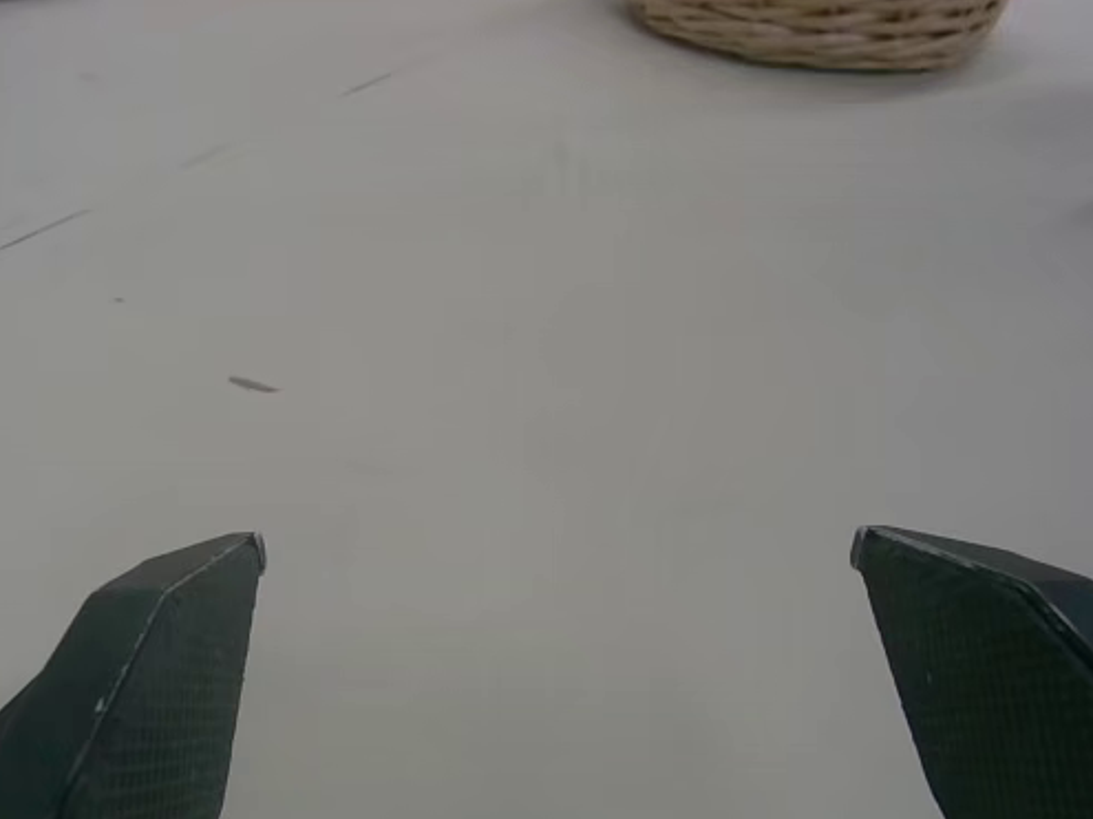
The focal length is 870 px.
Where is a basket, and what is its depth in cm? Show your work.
Position in the image: (822, 9)
Edges: (632, 17), (999, 17)
Size in the image = 999 − 632 = 367 px
Physical size ≈ 17.1 cm
Depth = focal length × physical size / size in the image = 870 × 17.1 / 367 = 40.5 cm
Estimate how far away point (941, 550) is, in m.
0.086
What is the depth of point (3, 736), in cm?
6.1
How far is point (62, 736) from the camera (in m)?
0.060
